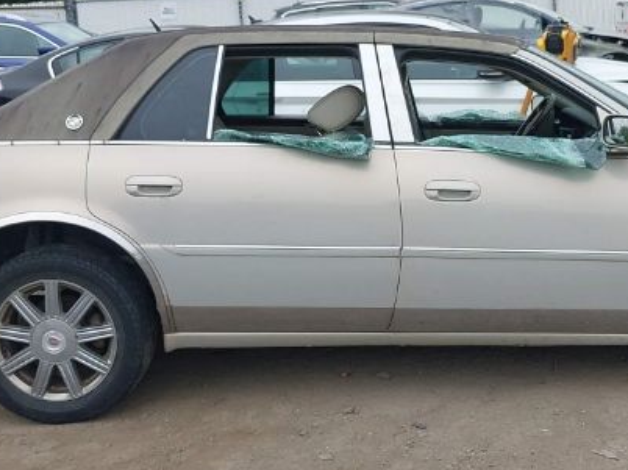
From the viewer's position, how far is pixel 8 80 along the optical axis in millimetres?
12310

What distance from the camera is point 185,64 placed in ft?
15.4

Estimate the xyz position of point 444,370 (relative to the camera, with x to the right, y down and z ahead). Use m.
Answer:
(0.59, 0.62, 5.03)

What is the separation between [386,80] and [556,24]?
32.5 feet

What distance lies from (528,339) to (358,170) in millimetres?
1000

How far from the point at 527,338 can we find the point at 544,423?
0.37 metres

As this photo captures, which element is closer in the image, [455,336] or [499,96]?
[455,336]

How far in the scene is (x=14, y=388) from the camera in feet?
15.3

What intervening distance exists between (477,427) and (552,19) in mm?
11457

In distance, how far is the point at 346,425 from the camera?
4.52 meters

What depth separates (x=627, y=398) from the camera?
180 inches

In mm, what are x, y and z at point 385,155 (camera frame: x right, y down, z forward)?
(291, -326, 4497)

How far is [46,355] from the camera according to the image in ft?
15.2

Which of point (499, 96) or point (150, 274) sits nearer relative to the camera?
point (150, 274)

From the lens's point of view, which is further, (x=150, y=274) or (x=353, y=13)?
(x=353, y=13)

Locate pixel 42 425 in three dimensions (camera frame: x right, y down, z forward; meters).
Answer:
(-1.11, 0.78, 4.70)

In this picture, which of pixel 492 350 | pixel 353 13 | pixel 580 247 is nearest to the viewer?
pixel 580 247

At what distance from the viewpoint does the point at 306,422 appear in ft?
15.0

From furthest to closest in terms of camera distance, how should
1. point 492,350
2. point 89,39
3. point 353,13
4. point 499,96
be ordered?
1. point 89,39
2. point 353,13
3. point 499,96
4. point 492,350

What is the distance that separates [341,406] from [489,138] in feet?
4.24

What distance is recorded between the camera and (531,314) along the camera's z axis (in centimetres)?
448

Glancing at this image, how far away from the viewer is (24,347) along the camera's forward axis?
4.66m

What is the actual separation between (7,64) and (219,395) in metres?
10.7
